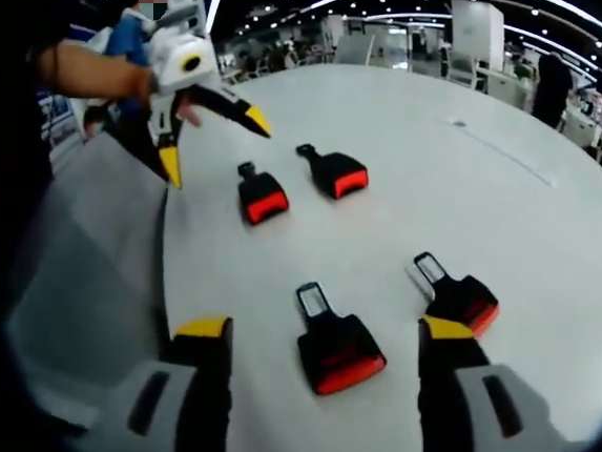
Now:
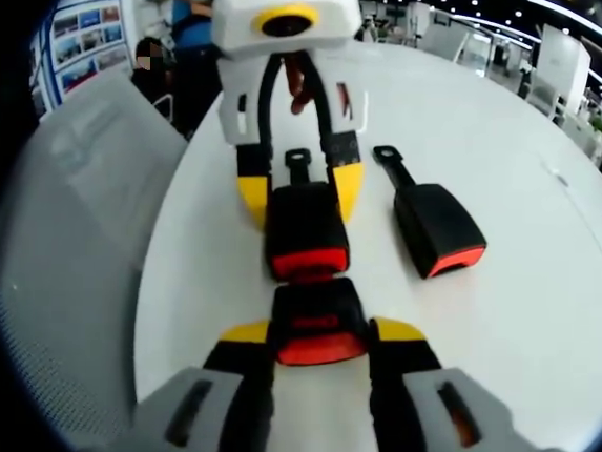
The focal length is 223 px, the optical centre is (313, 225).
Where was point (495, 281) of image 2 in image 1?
[390, 191]
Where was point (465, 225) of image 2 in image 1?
[350, 163]
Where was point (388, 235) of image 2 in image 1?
[310, 188]
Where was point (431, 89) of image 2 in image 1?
[339, 96]
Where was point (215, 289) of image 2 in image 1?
[216, 244]
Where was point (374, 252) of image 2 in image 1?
[303, 198]
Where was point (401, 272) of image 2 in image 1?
[321, 202]
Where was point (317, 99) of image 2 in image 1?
[250, 125]
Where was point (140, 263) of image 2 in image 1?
[154, 262]
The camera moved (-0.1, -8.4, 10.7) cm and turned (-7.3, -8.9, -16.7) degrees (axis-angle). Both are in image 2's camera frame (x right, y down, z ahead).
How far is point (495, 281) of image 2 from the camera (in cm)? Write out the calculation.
Same point in image 1: (390, 191)
Lens distortion: too large to triangulate
Estimated depth ≈ 13.0 cm
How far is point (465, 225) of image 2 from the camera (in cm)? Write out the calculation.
Same point in image 1: (350, 163)
Lens distortion: too large to triangulate
Estimated depth ≈ 13.0 cm
